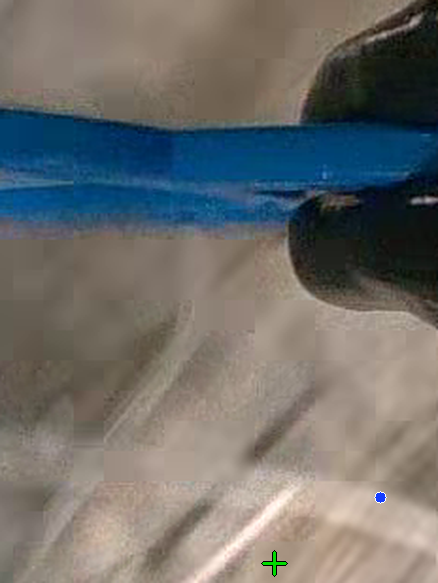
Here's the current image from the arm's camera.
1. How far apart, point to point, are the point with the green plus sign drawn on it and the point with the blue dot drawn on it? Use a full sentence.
The distance of the point with the green plus sign drawn on it from the point with the blue dot drawn on it is about 8.4 inches.
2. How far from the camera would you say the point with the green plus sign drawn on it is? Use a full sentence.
In camera coordinates, the point with the green plus sign drawn on it has a depth of 43.0 inches.
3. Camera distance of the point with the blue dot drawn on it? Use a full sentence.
Measured from the camera, the point with the blue dot drawn on it is 38.1 inches away.
